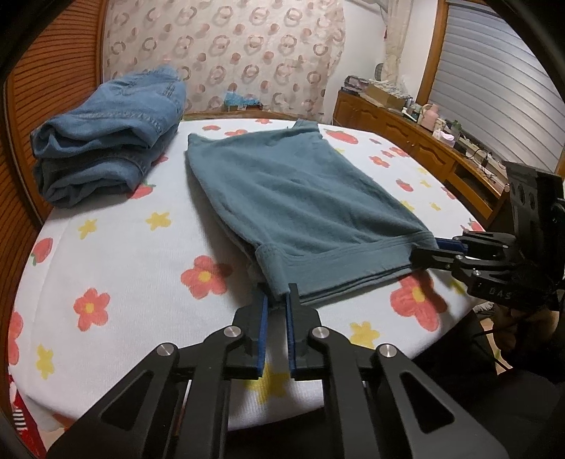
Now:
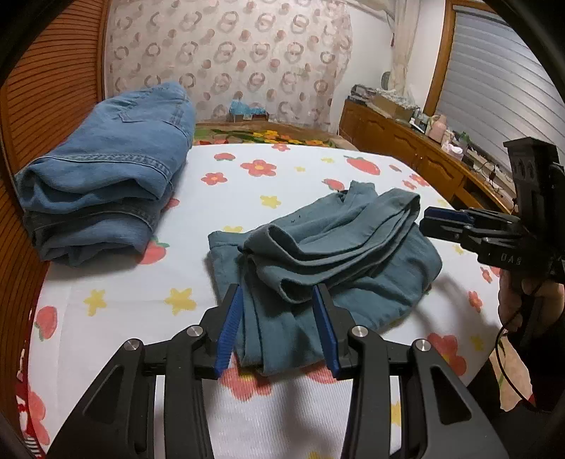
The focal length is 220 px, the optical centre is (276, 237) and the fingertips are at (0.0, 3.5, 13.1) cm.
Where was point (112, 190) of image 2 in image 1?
[113, 137]
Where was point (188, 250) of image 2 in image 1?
[171, 187]
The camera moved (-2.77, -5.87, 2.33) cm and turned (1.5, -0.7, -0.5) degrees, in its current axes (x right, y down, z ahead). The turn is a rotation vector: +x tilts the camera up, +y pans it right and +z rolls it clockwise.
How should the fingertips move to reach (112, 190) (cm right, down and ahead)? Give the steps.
Same point in image 1: (113, 137)
Lens distortion: too large to triangulate
Depth ≈ 13.7 cm
Right of the camera ≈ -13.1 cm
Down from the camera ≈ -3.8 cm
From the fingertips = (right, down, depth) - fingertips = (-13.1, -3.8, 13.7) - (0.0, 3.5, 13.1) = (-13.1, -7.3, 0.6) cm
If I closed now, would that point be between the fingertips? no
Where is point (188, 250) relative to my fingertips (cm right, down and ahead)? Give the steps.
Same point in image 1: (171, 187)
Lens distortion: too large to triangulate
Depth ≈ 18.6 cm
Right of the camera ≈ -7.9 cm
Down from the camera ≈ 1.2 cm
From the fingertips = (right, down, depth) - fingertips = (-7.9, 1.2, 18.6) - (0.0, 3.5, 13.1) = (-7.9, -2.3, 5.5) cm
If I closed now, would that point be between the fingertips? no
